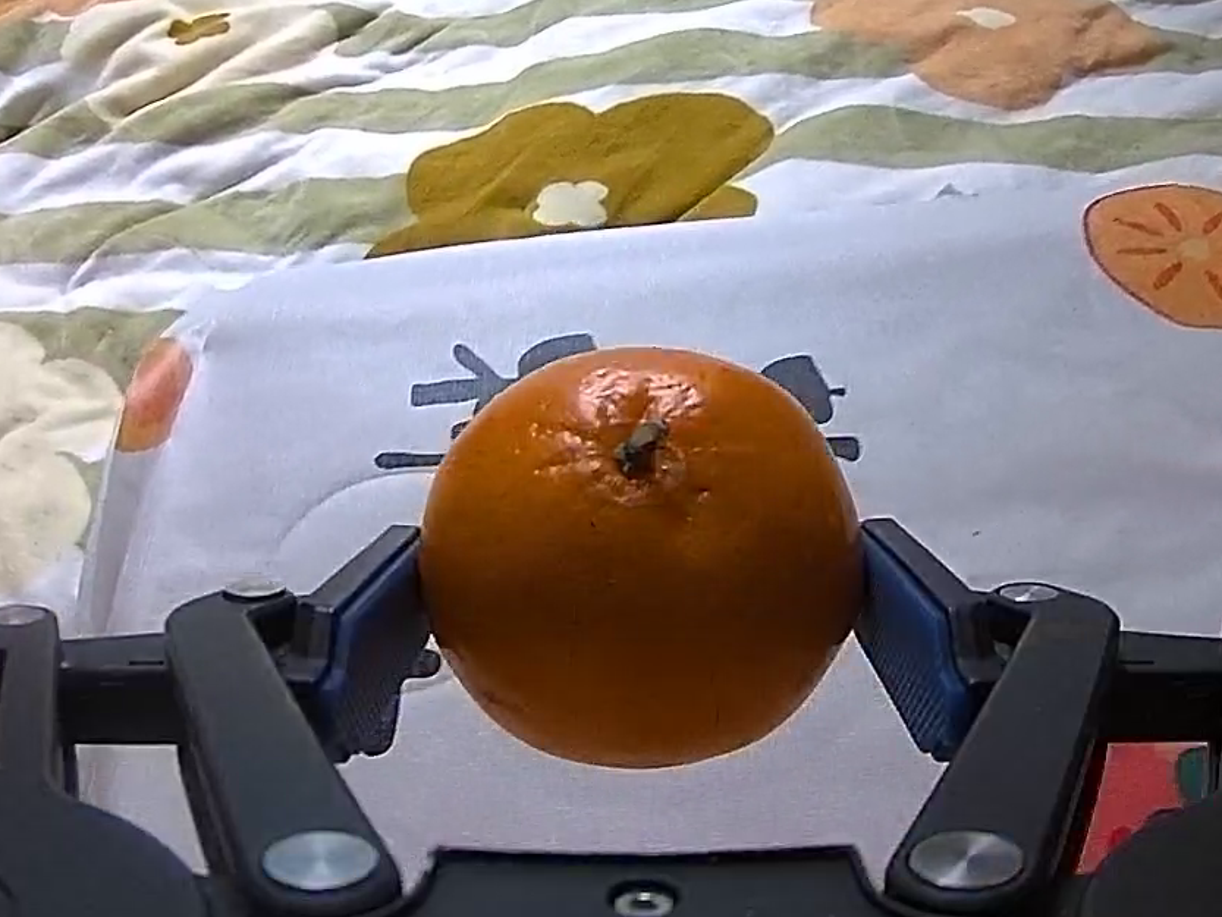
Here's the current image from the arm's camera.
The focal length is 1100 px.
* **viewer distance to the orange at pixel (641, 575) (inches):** 4.8
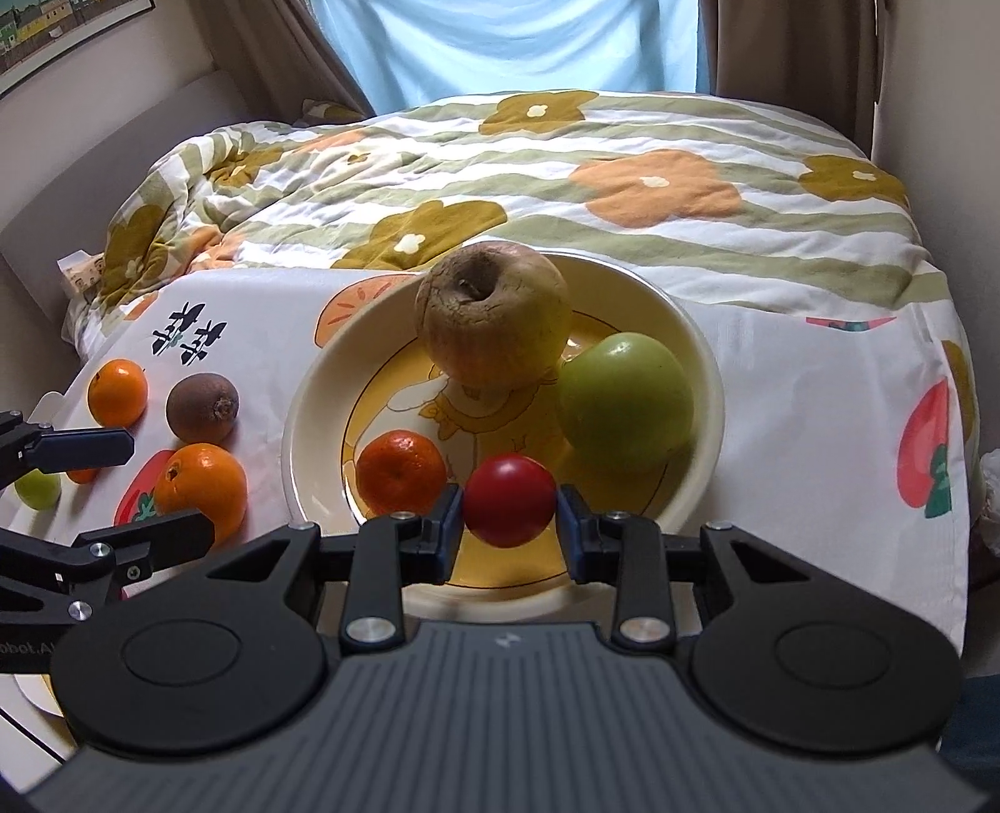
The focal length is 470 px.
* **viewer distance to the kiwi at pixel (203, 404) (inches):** 9.6
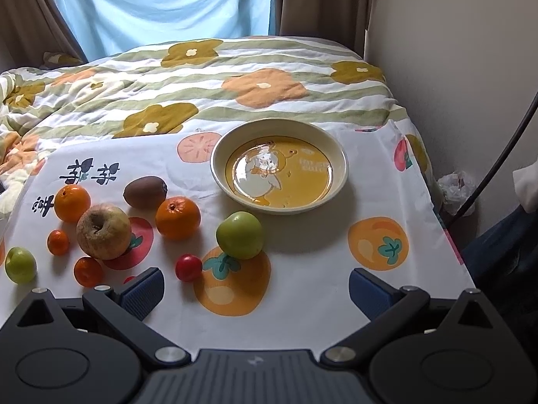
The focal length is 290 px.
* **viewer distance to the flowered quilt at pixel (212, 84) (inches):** 38.7
